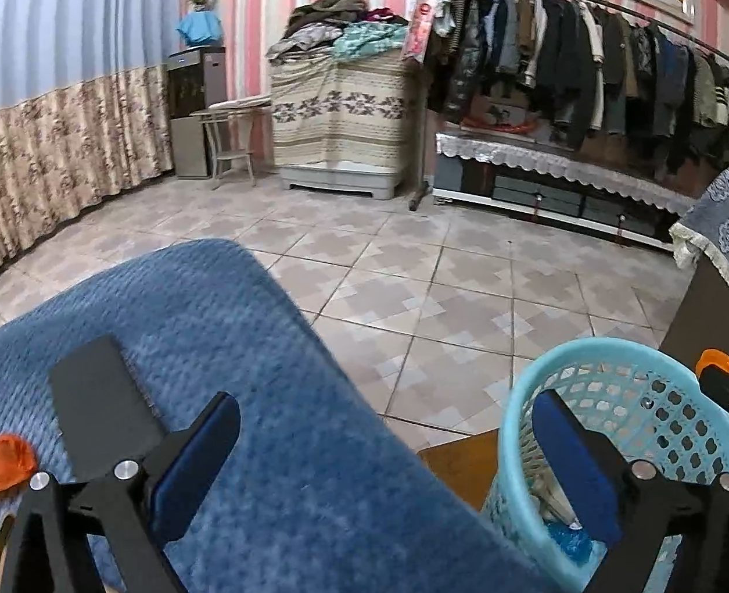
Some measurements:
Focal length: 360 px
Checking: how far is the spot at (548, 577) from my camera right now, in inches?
5.3 inches
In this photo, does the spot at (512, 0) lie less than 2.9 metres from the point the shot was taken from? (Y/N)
Y
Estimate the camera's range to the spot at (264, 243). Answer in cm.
155.5 centimetres
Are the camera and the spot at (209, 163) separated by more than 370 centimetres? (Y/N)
N
